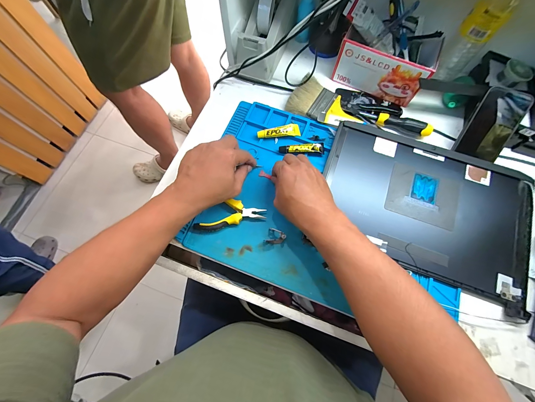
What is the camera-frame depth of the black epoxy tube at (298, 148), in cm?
45.0
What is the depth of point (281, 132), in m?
0.453
